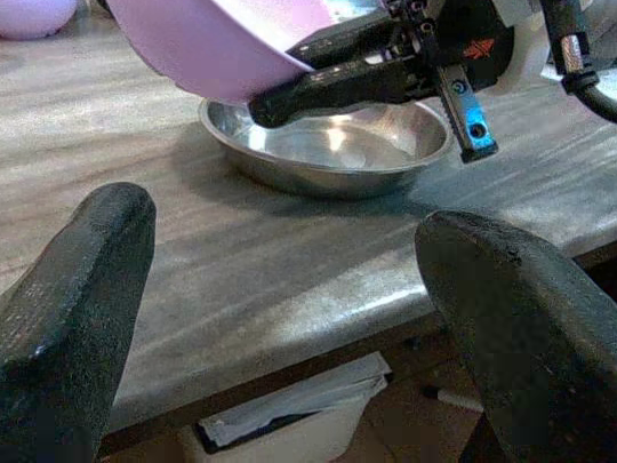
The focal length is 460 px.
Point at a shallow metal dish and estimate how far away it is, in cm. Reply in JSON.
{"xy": [366, 153], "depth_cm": 30.1}
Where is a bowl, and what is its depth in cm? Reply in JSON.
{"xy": [21, 5], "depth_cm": 49.3}
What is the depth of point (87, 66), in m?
0.451
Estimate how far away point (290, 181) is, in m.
0.248
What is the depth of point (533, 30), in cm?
18.7
